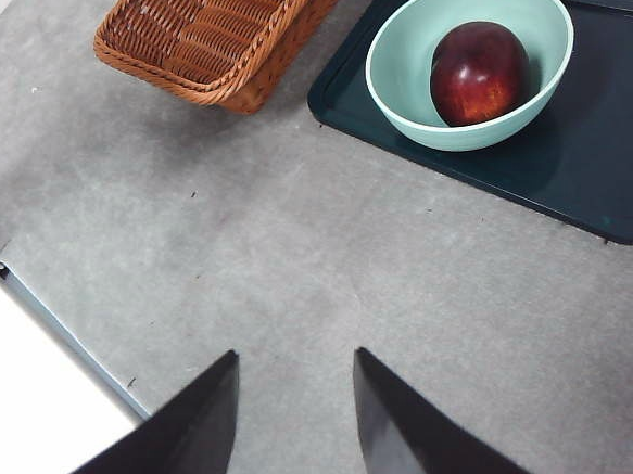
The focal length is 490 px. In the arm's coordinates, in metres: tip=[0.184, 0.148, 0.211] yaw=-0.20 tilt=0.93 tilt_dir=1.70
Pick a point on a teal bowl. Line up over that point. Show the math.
Teal bowl: pixel (400, 54)
Spot straight below the gripper: (428, 446)
Error right in the image: about 0.021 m, after correcting for the viewing angle (in raw pixels, the point is left of the landing spot)
Error up in the image: about 0.242 m
Image right, in the arm's axes = (cos(yaw), sin(yaw)) = (cos(-0.20), sin(-0.20)) = (0.980, -0.199)
Image up, in the arm's axes = (-sin(yaw), cos(yaw)) = (0.199, 0.980)
Move = error right * image right + error up * image up = 0.021 * (0.980, -0.199) + 0.242 * (0.199, 0.980) = (0.069, 0.233) m
Target = tip + move = (0.184, 0.148) + (0.069, 0.233) = (0.253, 0.381) m
Length of the move = sqrt(0.069^2 + 0.233^2) = 0.243 m
Already lined up (within 0.02 m)? 0.243 >= 0.02, so no
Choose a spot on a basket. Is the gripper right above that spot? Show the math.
Basket: pixel (210, 46)
Spot straight below the gripper: (428, 446)
Error right in the image: about -0.154 m
Error up in the image: about 0.358 m
Image right, in the arm's axes = (cos(yaw), sin(yaw)) = (cos(-0.20), sin(-0.20)) = (0.980, -0.199)
Image up, in the arm's axes = (-sin(yaw), cos(yaw)) = (0.199, 0.980)
Move = error right * image right + error up * image up = -0.154 * (0.980, -0.199) + 0.358 * (0.199, 0.980) = (-0.080, 0.381) m
Target = tip + move = (0.184, 0.148) + (-0.080, 0.381) = (0.104, 0.529) m
Length of the move = sqrt((-0.080)^2 + 0.381^2) = 0.389 m
Lined up (within 0.02 m)? 0.389 >= 0.02, so no
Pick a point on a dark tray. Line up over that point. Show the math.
Dark tray: pixel (566, 167)
Spot straight below the gripper: (428, 446)
Error right in the image: about 0.105 m
Error up in the image: about 0.157 m
Image right, in the arm's axes = (cos(yaw), sin(yaw)) = (cos(-0.20), sin(-0.20)) = (0.980, -0.199)
Image up, in the arm's axes = (-sin(yaw), cos(yaw)) = (0.199, 0.980)
Move = error right * image right + error up * image up = 0.105 * (0.980, -0.199) + 0.157 * (0.199, 0.980) = (0.134, 0.133) m
Target = tip + move = (0.184, 0.148) + (0.134, 0.133) = (0.318, 0.281) m
Length of the move = sqrt(0.134^2 + 0.133^2) = 0.189 m
Already lined up (within 0.02 m)? 0.189 >= 0.02, so no
